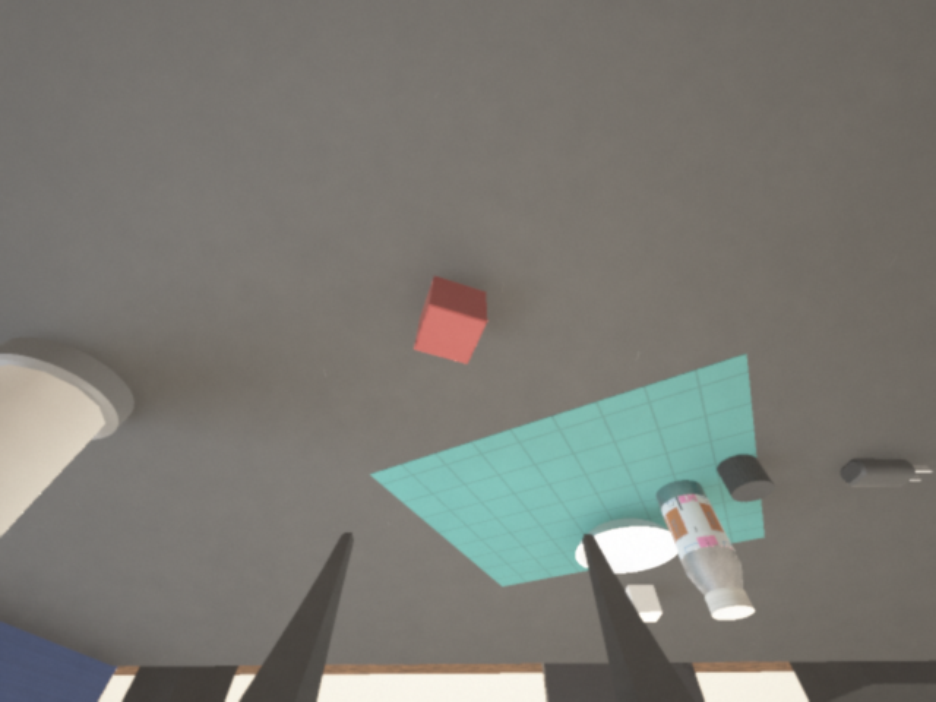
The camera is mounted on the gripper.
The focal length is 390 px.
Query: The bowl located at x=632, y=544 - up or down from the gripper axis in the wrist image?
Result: down
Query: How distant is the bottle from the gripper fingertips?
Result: 307 mm
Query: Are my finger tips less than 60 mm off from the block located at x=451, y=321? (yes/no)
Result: no
